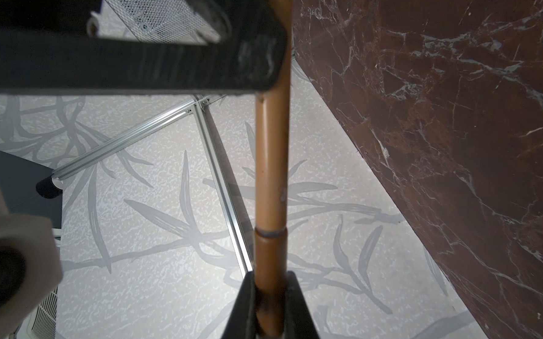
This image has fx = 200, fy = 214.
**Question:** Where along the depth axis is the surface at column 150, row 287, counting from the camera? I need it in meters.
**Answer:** 0.571 m.

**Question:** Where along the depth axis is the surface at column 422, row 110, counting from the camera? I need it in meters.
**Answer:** 0.286 m.

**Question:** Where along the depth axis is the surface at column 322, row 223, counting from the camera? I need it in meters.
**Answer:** 0.541 m.

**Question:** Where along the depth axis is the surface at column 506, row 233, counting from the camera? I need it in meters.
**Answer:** 0.249 m.

